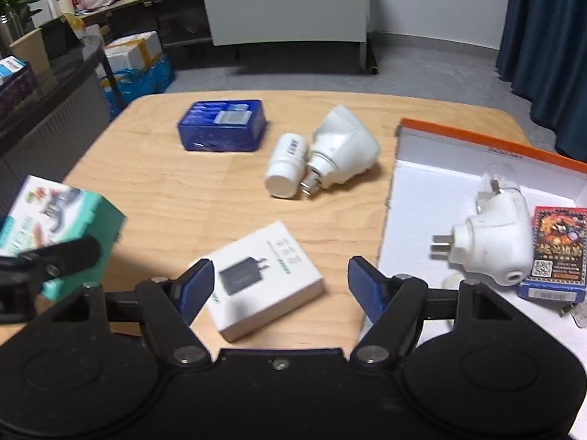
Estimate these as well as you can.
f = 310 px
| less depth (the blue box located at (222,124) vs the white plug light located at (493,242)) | the white plug light |
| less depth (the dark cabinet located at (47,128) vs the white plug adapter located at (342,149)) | the white plug adapter |
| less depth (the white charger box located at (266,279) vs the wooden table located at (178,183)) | the white charger box |
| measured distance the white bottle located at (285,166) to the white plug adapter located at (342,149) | 4.8 centimeters |
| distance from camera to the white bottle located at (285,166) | 25.6 centimeters |
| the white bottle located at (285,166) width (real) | 3.1 centimeters |
